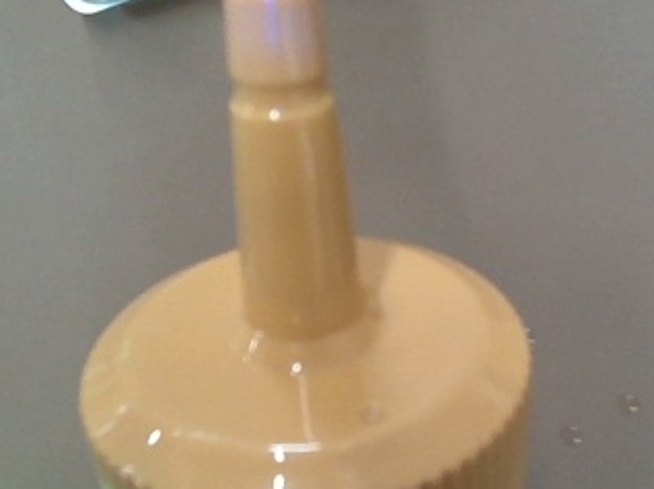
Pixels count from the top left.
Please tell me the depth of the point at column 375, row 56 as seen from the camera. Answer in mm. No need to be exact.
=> around 396 millimeters
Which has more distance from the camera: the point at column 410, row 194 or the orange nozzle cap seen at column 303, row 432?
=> the point at column 410, row 194
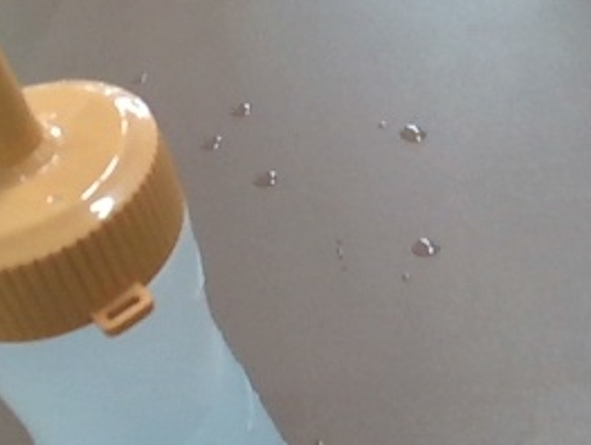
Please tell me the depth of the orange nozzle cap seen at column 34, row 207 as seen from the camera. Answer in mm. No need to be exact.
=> around 142 millimeters
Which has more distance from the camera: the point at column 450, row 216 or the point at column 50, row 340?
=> the point at column 450, row 216
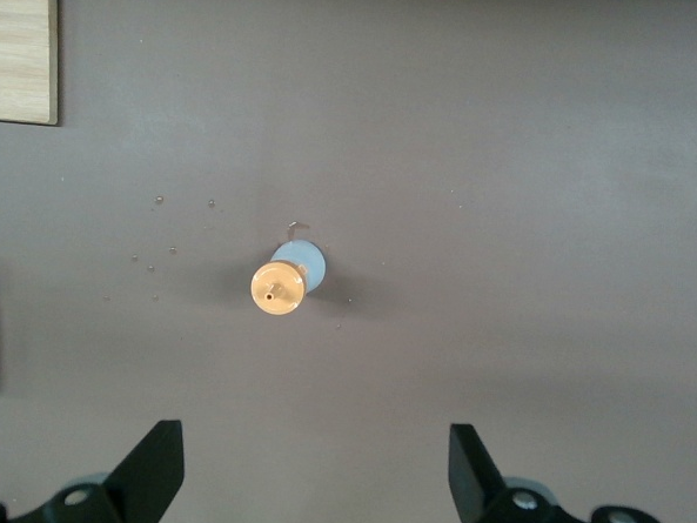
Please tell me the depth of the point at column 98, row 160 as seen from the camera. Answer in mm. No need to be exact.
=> around 595 millimeters
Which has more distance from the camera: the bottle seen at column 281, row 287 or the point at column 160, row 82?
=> the point at column 160, row 82
